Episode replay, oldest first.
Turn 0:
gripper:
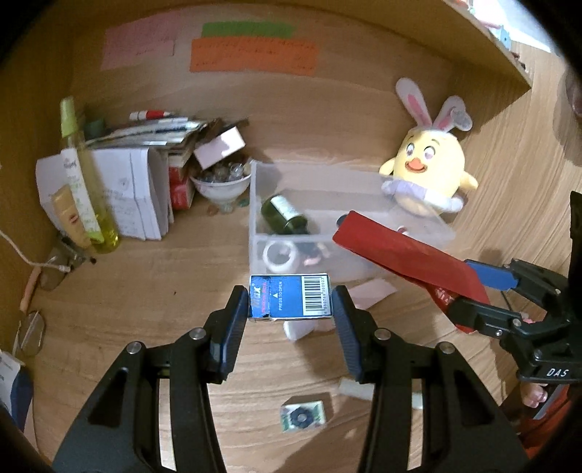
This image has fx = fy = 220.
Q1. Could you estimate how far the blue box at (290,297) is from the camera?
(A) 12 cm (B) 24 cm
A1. (A) 12 cm

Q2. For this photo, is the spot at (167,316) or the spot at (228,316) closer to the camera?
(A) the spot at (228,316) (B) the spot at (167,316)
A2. (A) the spot at (228,316)

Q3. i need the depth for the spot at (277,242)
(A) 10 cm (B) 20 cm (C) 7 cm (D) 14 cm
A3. (B) 20 cm

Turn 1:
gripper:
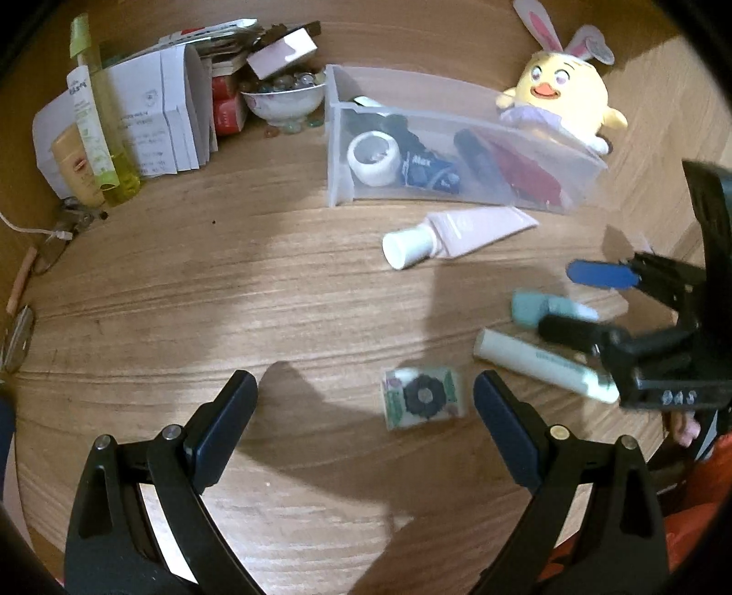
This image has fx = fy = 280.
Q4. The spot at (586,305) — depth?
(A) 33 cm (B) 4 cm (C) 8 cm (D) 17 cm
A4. (D) 17 cm

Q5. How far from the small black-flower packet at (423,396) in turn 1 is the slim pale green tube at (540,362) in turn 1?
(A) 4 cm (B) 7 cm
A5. (B) 7 cm

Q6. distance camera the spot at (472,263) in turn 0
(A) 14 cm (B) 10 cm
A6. (A) 14 cm

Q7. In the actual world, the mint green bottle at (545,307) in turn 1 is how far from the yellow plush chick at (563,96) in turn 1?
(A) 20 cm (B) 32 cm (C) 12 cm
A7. (B) 32 cm

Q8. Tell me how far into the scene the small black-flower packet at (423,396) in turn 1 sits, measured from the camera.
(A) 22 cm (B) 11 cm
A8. (B) 11 cm

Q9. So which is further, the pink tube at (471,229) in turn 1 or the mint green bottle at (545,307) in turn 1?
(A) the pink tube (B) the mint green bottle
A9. (A) the pink tube

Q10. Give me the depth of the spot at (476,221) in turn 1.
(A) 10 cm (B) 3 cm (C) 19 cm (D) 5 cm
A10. (C) 19 cm

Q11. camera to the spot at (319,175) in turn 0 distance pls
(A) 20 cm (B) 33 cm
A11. (B) 33 cm

